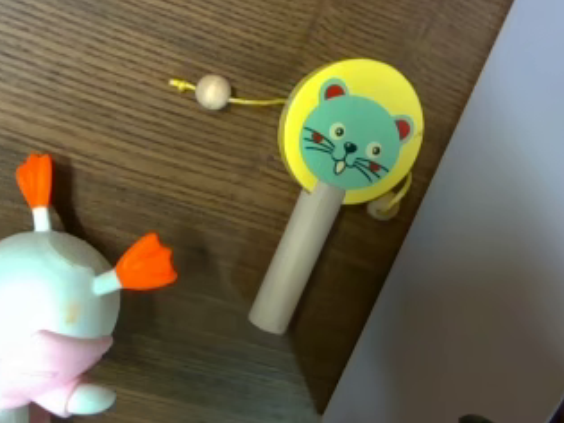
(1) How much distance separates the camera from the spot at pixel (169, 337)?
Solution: around 22.6 centimeters
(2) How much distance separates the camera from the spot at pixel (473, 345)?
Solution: around 18.7 centimeters
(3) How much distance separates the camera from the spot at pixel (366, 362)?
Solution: around 23.6 centimeters
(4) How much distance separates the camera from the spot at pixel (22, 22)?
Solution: around 17.8 centimeters
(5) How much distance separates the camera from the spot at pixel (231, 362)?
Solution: around 23.7 centimeters
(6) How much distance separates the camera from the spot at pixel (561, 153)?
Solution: around 18.0 centimeters
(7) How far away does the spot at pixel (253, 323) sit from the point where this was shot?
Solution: around 21.8 centimeters
